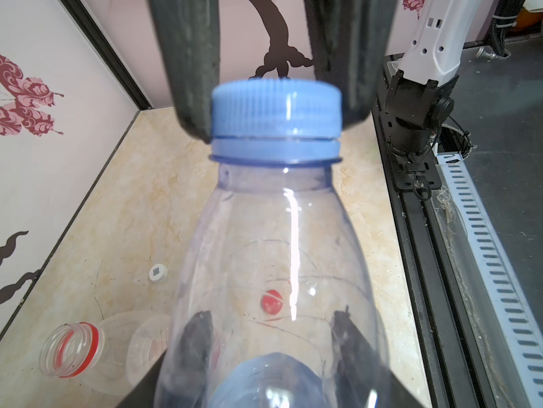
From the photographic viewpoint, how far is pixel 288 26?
0.590m

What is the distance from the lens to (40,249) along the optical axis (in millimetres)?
519

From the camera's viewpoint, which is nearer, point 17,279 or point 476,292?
point 476,292

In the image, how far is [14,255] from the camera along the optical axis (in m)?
0.480

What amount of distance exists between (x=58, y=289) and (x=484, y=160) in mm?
828

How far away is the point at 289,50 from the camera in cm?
63.7

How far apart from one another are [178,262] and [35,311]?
11.57 inches

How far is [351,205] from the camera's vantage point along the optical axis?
41.9 cm

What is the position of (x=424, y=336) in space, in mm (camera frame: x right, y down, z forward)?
(194, 157, 305)

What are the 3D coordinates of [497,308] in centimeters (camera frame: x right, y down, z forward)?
(28.4, 12.3, 30.3)

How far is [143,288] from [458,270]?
504 millimetres

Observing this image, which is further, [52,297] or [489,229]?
[52,297]

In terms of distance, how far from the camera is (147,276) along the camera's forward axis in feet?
1.411

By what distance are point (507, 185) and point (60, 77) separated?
3.191 ft

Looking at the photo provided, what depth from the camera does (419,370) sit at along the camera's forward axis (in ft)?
0.953

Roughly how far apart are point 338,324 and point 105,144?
0.822 m

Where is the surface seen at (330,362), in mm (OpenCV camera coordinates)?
(15, 37, 60)

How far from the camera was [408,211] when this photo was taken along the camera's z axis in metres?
0.391

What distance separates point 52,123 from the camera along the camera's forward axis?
54.6 cm

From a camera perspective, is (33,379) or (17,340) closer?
(33,379)

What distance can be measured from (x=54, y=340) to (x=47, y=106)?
2.033ft

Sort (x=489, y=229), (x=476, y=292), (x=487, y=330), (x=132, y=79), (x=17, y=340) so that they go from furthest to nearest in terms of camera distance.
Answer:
(x=132, y=79) > (x=17, y=340) > (x=489, y=229) > (x=476, y=292) > (x=487, y=330)

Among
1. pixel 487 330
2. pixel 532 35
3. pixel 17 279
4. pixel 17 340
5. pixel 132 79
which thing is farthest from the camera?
pixel 132 79
